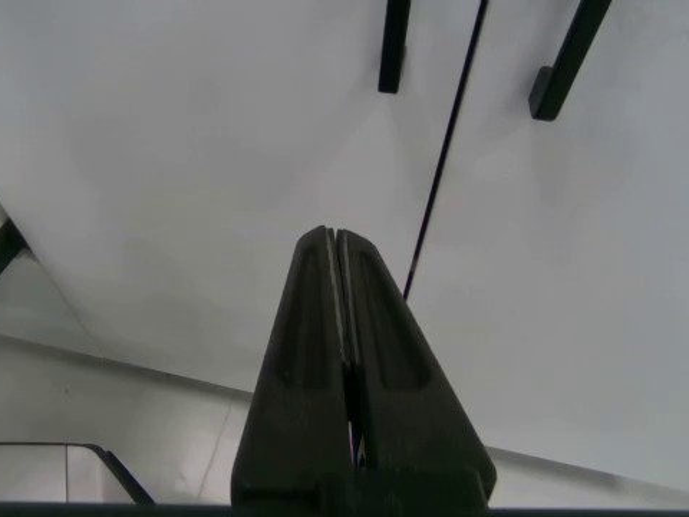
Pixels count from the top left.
(1) depth from camera for pixel <650, 114>
Answer in m.
Solution: 0.246
(2) please estimate depth for pixel <665, 49>
Answer in m.
Solution: 0.222
(3) Compute the depth of pixel <61, 185> in camera coordinates. Answer in m.
Solution: 0.356
(4) depth of pixel <154, 355> relative to pixel <378, 233>, how much more
Answer in m.
Solution: 0.228
(5) In the actual world, pixel <650, 114> is how far from pixel <665, 49> in m?
Solution: 0.033
